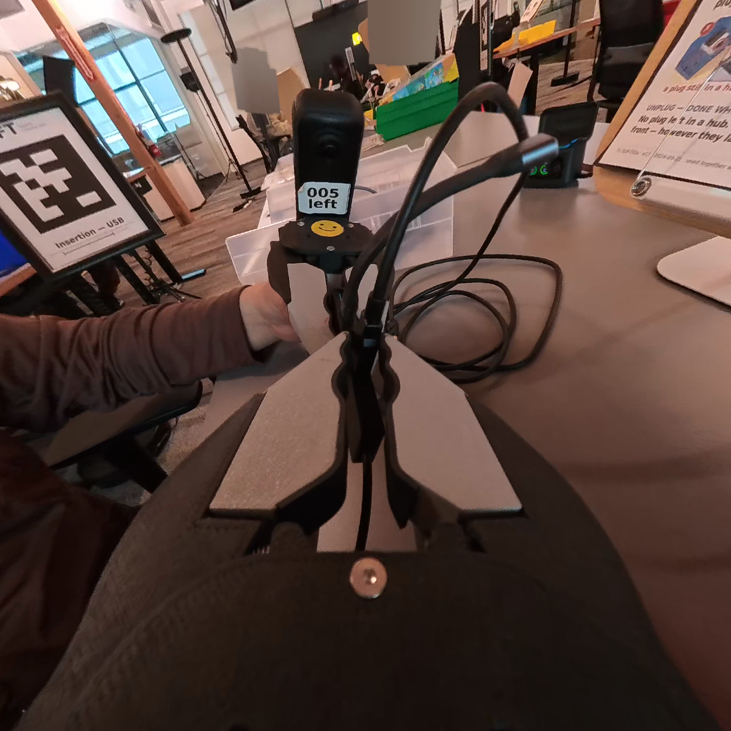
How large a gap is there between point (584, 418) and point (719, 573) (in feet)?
0.296

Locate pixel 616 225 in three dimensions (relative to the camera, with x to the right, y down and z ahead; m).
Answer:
(0.290, -0.162, 0.357)

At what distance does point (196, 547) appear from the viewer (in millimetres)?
57

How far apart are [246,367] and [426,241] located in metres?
0.267

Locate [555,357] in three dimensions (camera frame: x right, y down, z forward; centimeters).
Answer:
(15.2, -0.7, 24.9)

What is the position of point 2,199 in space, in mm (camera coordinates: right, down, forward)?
(-704, -322, 602)

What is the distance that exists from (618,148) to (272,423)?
0.334 m

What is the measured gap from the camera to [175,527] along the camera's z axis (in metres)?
0.060

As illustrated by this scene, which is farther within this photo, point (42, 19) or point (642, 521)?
point (42, 19)

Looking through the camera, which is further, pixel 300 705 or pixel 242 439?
pixel 242 439

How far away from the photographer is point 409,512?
7.3 cm

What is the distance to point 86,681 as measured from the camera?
0.140 feet

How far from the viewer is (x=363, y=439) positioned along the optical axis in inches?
5.48

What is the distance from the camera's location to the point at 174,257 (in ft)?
12.167

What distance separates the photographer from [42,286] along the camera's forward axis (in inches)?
53.56

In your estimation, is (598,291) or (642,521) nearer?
(642,521)

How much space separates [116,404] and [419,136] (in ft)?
3.778

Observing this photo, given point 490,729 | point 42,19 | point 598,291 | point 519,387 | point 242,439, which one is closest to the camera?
point 490,729

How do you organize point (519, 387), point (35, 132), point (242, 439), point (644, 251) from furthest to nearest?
point (35, 132)
point (644, 251)
point (519, 387)
point (242, 439)

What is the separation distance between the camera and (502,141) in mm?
711

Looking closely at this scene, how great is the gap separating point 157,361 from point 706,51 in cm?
52.2

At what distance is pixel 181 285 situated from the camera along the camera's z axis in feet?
9.596

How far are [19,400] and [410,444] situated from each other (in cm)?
45.0
